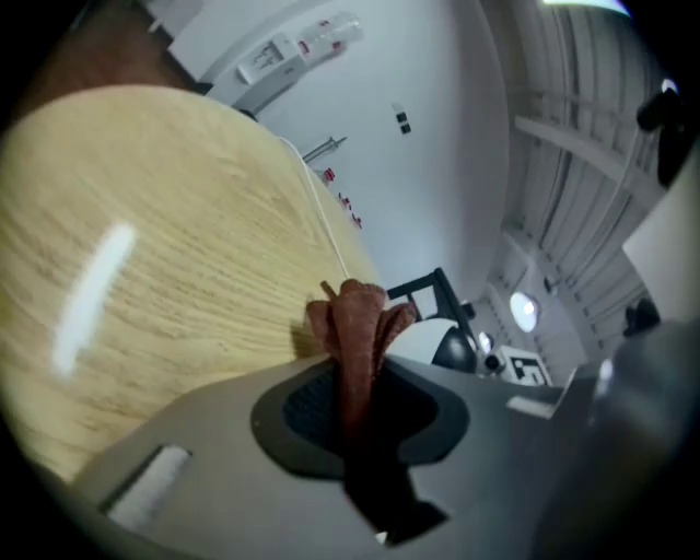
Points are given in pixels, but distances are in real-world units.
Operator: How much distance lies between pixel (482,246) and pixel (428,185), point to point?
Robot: 182 cm.
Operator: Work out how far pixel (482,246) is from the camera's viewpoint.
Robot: 255 cm.
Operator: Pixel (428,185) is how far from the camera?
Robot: 170 cm.
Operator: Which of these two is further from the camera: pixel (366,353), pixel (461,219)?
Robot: Pixel (461,219).
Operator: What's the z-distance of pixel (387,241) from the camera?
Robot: 231 cm.
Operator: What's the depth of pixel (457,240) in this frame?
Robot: 240 cm.
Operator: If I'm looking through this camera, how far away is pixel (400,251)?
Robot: 250 cm.
